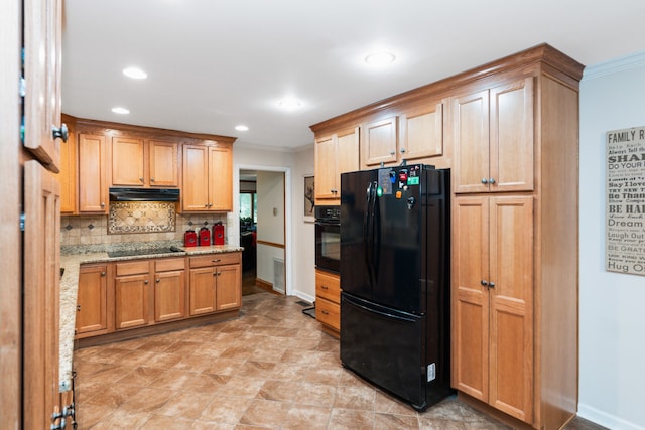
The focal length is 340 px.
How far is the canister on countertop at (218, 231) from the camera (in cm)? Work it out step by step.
Edges: (218, 221), (218, 245)
Real size ≈ 33.5 cm
Apparent size = 245 - 221 = 24 px
Distance from the camera = focal length * real size / apparent size = 340 * 33.5 / 24 = 474.6 cm
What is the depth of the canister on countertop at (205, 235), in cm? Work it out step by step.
Edges: (204, 226), (204, 246)
Real size ≈ 26.9 cm
Apparent size = 246 - 226 = 20 px
Distance from the camera = focal length * real size / apparent size = 340 * 26.9 / 20 = 457.3 cm
